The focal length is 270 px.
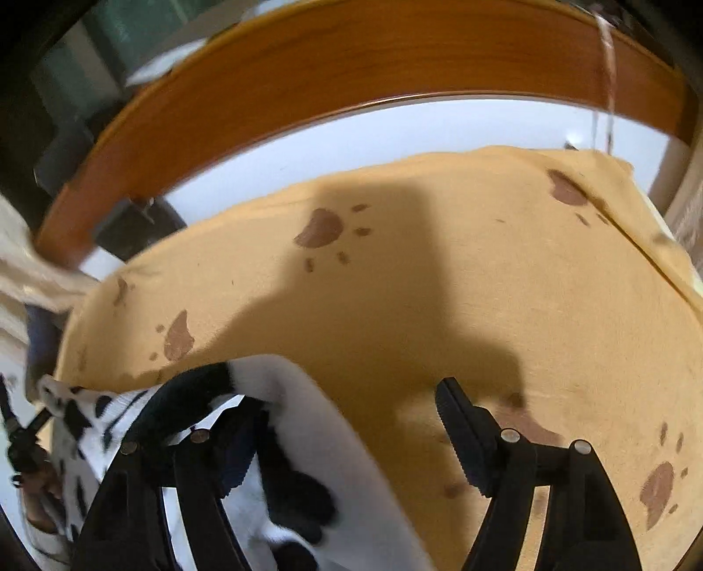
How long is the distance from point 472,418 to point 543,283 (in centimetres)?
10.2

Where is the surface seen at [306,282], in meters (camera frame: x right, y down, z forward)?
(-0.032, -0.014, 0.179)

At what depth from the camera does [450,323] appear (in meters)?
0.140

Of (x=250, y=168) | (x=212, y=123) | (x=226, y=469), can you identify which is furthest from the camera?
(x=250, y=168)

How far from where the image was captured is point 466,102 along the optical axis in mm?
178

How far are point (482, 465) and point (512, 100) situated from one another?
281mm

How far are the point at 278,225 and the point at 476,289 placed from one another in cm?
16.4

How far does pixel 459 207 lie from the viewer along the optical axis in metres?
0.174

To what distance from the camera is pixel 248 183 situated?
0.826 feet

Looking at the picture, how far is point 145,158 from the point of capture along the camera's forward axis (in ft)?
0.641

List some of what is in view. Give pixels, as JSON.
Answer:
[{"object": "spotted fleece", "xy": [308, 444]}]

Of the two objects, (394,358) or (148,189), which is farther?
(148,189)

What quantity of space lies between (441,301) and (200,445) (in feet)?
0.440

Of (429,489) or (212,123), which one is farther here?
(212,123)

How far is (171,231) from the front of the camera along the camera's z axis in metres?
0.273

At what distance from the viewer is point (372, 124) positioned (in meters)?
0.205

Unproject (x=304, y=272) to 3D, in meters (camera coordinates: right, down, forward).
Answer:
(-0.035, -0.021, 0.184)

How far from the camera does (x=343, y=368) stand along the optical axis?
0.143 metres
